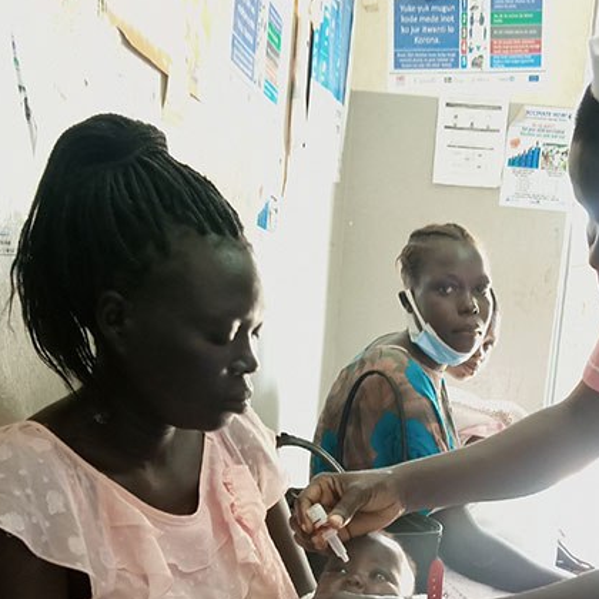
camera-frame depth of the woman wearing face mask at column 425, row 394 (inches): 77.3
